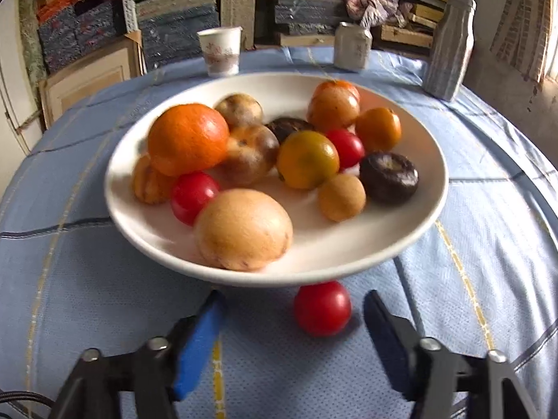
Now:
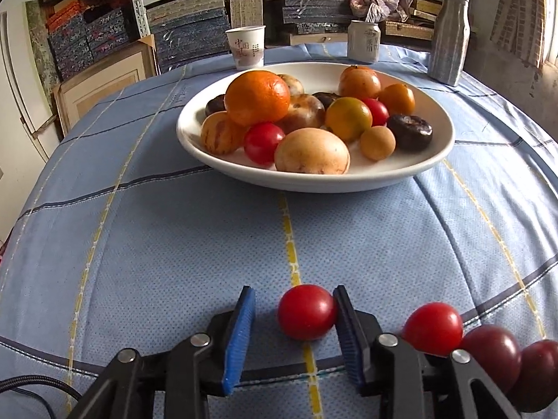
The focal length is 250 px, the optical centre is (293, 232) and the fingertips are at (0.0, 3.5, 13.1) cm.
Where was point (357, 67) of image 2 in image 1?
[334, 84]
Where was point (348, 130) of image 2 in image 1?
[304, 179]
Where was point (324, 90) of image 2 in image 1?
[289, 114]
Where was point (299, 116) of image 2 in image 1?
[242, 158]
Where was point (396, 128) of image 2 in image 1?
[370, 176]
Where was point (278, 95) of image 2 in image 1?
[206, 139]
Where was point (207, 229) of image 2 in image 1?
[139, 295]
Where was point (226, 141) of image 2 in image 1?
[154, 191]
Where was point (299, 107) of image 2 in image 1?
[244, 145]
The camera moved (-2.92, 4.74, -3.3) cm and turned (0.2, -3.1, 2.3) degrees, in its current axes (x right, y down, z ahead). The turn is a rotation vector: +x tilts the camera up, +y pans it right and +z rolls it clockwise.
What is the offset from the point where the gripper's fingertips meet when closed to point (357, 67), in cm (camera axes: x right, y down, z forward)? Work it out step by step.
In image 1: (334, 84)
Lens distortion: too large to triangulate
Depth ~ 23.4 cm
Right of the camera ~ 7.4 cm
Down from the camera ~ -18.9 cm
From the fingertips = (right, down, depth) - fingertips = (7.4, -18.9, 23.4) - (0.0, 3.5, 13.1) = (7.4, -22.4, 10.3) cm
Is that point where the fingertips would close? no
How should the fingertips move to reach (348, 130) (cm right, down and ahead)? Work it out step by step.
In image 1: (304, 179)
Lens distortion: too large to triangulate
Depth ~ 17.7 cm
Right of the camera ~ 4.2 cm
Down from the camera ~ -7.8 cm
From the fingertips = (right, down, depth) - fingertips = (4.2, -7.8, 17.7) - (0.0, 3.5, 13.1) = (4.2, -11.3, 4.6) cm
Is that point where the fingertips would close? no
